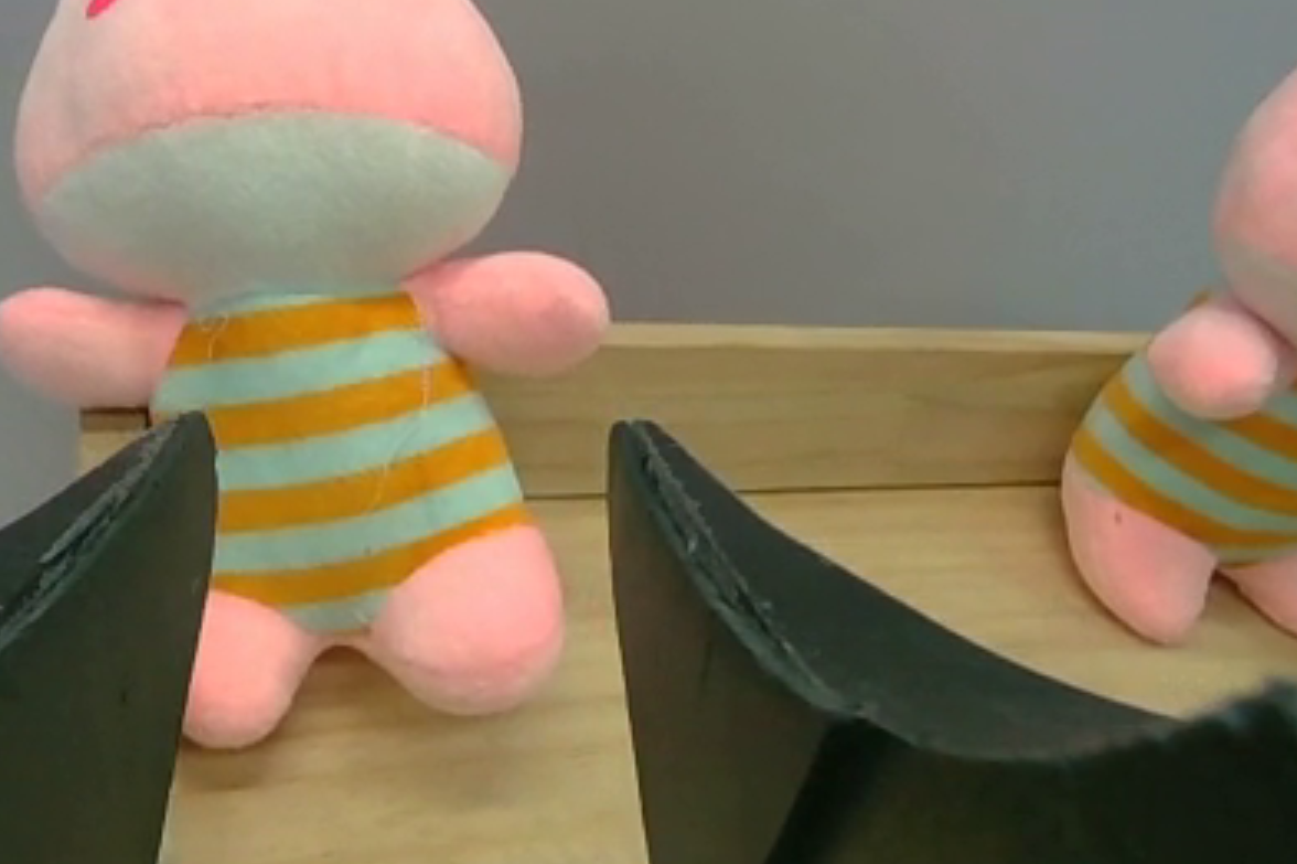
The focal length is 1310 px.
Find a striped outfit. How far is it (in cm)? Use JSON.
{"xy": [358, 445], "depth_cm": 27.7}
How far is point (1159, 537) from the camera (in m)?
0.38
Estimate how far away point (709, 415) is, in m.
0.38
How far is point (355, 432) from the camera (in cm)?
27.7
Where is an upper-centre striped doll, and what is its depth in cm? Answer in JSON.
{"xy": [272, 130], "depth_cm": 26.2}
